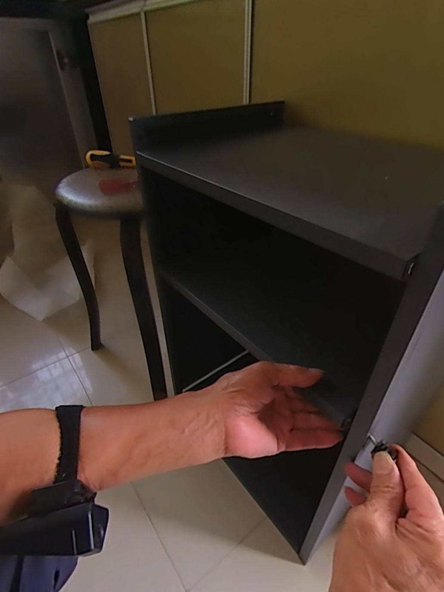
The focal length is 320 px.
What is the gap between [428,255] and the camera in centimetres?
18.7

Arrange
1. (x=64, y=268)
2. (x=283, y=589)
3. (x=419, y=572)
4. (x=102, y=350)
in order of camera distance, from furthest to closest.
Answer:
(x=64, y=268) > (x=102, y=350) > (x=283, y=589) > (x=419, y=572)

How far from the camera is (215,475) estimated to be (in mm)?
604

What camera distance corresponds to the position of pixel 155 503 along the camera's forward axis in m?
0.564

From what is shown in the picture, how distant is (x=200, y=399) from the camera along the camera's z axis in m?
0.305

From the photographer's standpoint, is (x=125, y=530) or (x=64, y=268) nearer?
(x=125, y=530)

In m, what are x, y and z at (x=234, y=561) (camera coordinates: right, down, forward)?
(0.019, 0.421, 0.514)

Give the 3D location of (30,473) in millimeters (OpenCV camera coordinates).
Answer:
(-150, 139, 254)

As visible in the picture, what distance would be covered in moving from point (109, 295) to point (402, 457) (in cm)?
111.6

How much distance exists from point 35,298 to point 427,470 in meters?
1.133

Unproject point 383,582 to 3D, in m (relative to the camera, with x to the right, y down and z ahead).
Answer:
(0.106, 0.187, 0.211)

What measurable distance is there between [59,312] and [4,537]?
2.706 ft

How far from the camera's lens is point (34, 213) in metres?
1.297

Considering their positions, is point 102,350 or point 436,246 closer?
point 436,246

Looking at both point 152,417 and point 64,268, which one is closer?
point 152,417

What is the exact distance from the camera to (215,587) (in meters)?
0.489

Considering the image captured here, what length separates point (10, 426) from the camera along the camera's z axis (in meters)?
0.272

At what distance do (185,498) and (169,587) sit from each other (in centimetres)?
12.0

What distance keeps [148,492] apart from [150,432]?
372mm

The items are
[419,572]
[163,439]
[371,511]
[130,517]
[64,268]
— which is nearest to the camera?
[419,572]

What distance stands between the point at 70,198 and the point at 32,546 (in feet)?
1.637

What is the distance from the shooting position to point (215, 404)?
30.0cm

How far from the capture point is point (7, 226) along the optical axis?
1.309 meters
